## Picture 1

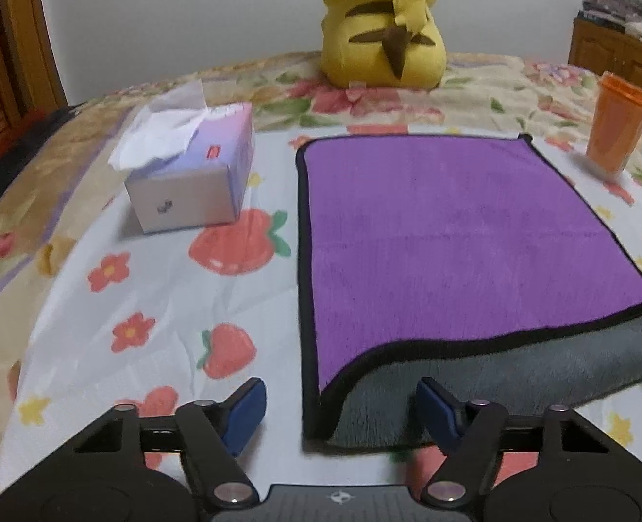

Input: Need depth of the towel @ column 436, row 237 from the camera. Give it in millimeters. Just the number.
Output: 263
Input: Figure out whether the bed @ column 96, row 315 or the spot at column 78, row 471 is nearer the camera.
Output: spot at column 78, row 471
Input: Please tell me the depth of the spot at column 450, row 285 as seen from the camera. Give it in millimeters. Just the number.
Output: 226
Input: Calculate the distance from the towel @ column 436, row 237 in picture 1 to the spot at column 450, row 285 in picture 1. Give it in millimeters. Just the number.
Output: 50
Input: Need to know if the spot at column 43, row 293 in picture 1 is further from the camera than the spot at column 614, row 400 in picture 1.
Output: yes
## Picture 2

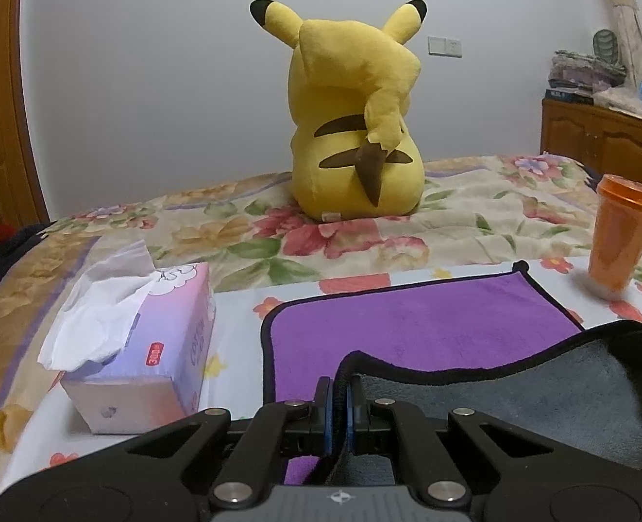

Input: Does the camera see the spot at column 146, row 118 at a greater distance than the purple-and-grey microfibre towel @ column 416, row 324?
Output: yes
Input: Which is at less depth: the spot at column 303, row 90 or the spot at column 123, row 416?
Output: spot at column 123, row 416
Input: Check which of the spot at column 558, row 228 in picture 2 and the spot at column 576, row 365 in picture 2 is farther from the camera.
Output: spot at column 558, row 228 in picture 2
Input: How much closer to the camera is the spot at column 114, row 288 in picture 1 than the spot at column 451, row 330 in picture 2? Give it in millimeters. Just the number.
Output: 47
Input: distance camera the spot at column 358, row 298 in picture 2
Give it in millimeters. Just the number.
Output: 350
